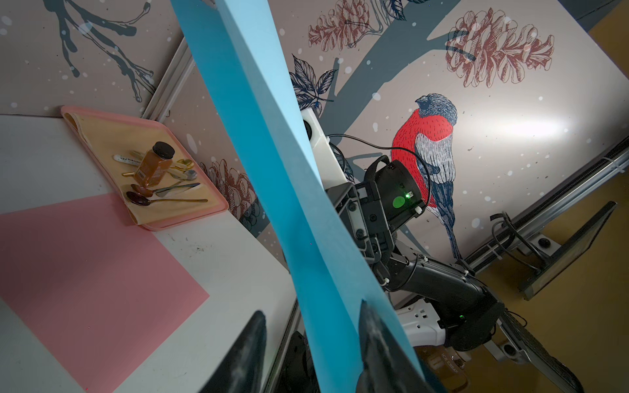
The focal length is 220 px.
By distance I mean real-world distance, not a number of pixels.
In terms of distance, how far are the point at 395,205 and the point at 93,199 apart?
1.844 ft

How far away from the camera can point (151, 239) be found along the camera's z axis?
46.6 centimetres

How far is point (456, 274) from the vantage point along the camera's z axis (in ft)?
1.09

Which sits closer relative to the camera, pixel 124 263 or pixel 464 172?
pixel 124 263

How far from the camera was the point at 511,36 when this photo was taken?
1.727ft

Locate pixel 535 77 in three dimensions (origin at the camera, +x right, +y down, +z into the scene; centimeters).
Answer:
(54.0, -26.2, 53.5)

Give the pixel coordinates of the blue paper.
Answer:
(289, 190)

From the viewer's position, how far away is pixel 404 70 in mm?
586

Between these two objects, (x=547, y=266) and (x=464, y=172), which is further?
(x=464, y=172)

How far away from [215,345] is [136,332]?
13.1cm

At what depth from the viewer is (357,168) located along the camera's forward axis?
0.67 metres

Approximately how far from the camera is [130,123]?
2.113ft

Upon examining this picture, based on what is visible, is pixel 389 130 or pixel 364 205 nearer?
pixel 364 205

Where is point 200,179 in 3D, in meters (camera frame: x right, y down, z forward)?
(-0.354, -0.037, 0.697)

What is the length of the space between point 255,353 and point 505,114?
0.75 m

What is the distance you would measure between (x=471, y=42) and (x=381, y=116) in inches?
10.19

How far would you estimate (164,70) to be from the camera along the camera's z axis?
27.65 inches

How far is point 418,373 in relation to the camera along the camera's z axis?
2.54 inches
